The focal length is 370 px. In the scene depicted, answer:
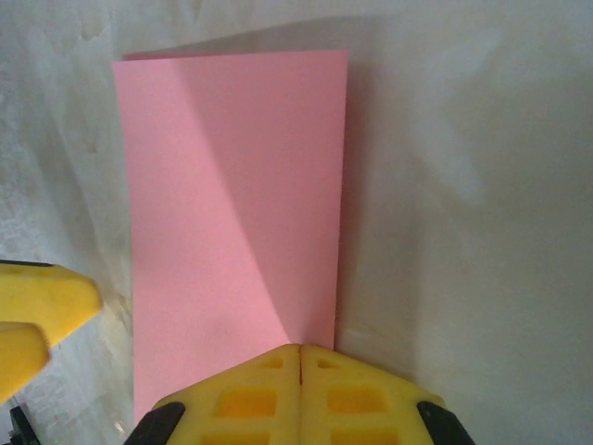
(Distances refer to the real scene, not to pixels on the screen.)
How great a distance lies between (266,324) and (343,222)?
0.041m

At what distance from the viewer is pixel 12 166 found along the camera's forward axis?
0.251 metres

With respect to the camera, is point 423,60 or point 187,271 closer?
point 423,60

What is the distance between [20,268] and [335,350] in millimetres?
165

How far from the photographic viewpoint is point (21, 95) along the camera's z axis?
0.676 ft

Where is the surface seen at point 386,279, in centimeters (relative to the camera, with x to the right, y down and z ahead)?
(1.8, 1.1, 7.4)

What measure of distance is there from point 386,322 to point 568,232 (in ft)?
0.121

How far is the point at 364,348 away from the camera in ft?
0.268

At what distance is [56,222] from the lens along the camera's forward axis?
0.212 m

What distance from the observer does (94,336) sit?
206 mm

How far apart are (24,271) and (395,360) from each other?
17.4cm

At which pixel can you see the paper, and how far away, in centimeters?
(231, 205), 10.2 centimeters

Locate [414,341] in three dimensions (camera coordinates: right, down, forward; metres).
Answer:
(0.024, 0.023, 0.073)

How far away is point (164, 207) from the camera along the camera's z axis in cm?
12.5

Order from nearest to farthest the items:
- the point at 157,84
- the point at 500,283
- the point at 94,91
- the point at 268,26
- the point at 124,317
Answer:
the point at 500,283, the point at 268,26, the point at 157,84, the point at 94,91, the point at 124,317

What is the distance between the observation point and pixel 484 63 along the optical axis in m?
0.056

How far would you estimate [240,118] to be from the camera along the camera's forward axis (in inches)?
3.64

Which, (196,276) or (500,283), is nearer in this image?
(500,283)
